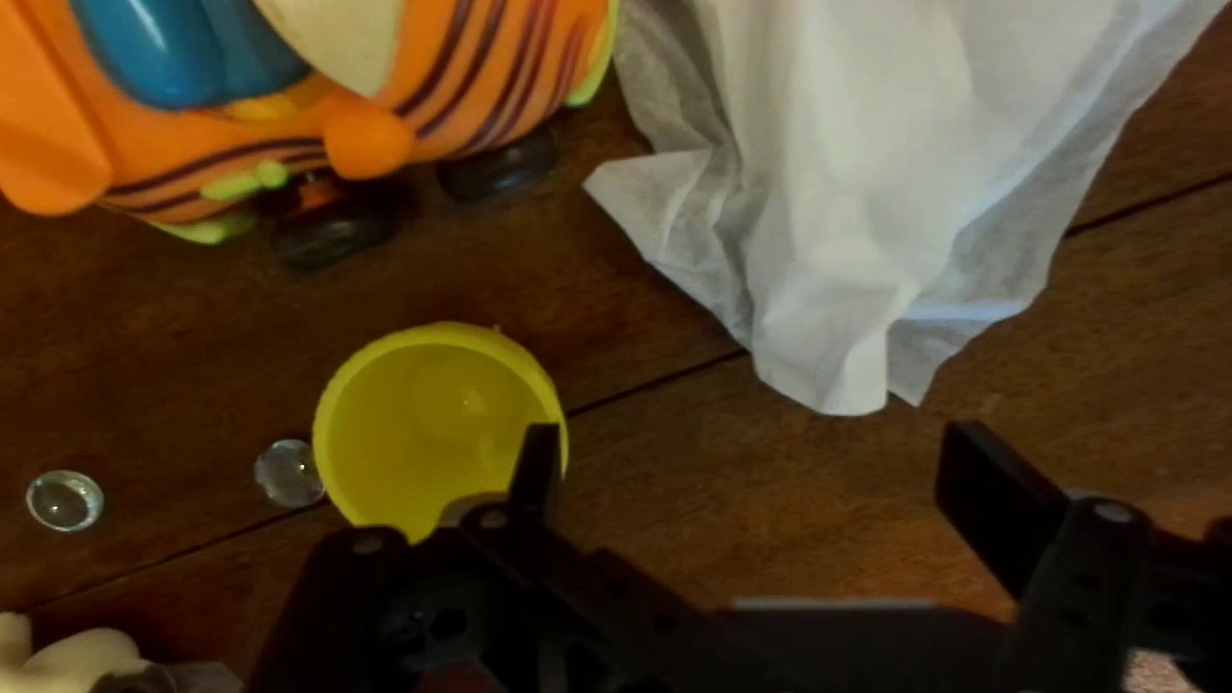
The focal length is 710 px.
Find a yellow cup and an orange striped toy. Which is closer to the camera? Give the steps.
Yellow cup: pixel (423, 424), depth ≈ 20.4 cm
Orange striped toy: pixel (423, 96), depth ≈ 12.4 cm
Compare the depths: 12.4 < 20.4
Closer: orange striped toy
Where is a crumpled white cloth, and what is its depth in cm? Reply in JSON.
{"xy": [847, 193], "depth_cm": 14.5}
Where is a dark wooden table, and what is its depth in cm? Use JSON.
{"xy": [732, 520], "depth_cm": 21.9}
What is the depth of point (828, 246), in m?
0.146
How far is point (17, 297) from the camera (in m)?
0.191
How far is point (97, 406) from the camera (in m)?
0.200
